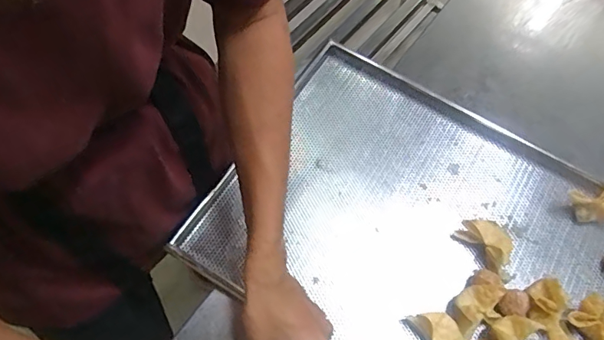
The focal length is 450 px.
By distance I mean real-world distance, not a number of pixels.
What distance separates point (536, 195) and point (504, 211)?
0.05m

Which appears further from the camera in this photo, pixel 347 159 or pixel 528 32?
pixel 528 32

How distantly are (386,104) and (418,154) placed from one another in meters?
0.09

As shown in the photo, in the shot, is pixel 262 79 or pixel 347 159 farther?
pixel 347 159

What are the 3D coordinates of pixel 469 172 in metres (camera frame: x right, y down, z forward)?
(0.246, 0.004, 0.667)

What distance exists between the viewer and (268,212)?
0.44m

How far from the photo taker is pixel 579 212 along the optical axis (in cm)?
62.2

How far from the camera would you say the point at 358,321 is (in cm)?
57.0

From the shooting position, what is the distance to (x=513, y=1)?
0.84 metres

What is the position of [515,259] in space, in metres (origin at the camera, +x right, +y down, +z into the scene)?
(0.289, 0.121, 0.614)

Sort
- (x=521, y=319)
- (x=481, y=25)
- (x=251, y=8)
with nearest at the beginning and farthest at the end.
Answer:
1. (x=251, y=8)
2. (x=521, y=319)
3. (x=481, y=25)

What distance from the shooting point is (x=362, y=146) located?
26.80 inches

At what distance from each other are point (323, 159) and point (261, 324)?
283 millimetres

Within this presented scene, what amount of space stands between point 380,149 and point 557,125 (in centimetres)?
36.0

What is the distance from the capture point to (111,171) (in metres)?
0.43

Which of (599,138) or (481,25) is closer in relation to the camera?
(599,138)

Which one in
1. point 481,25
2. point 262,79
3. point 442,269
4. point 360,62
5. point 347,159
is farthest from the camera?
point 481,25

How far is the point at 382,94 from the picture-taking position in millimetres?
707

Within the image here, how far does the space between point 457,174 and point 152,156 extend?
0.43 metres

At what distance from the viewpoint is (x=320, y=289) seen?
58.5 cm

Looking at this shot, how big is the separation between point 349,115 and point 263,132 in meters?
0.28

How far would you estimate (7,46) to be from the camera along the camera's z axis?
24.9 cm

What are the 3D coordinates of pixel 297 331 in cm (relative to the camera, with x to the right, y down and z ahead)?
(-0.5, 16.1, 45.2)
